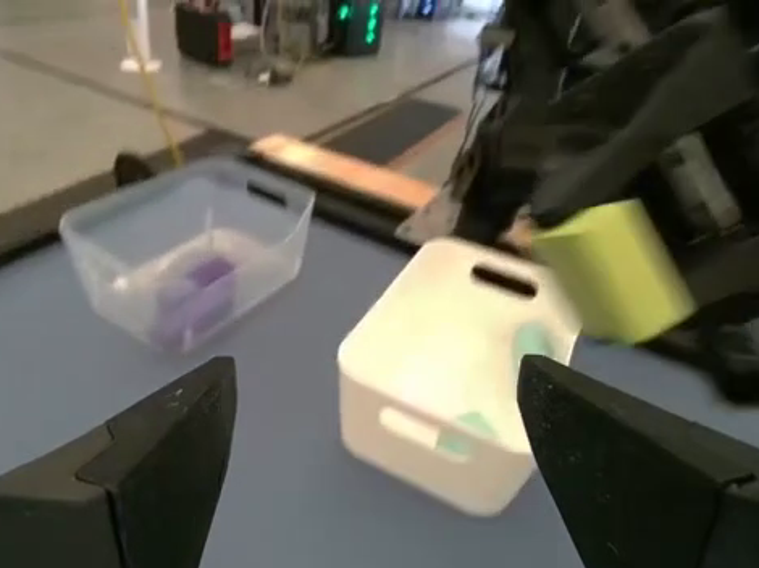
Input: What 3D move, in the hand's own frame, puts the fingertips on the yellow-green block?
Output: right: 5.7 cm, then up: 2.2 cm, then forward: 2.7 cm
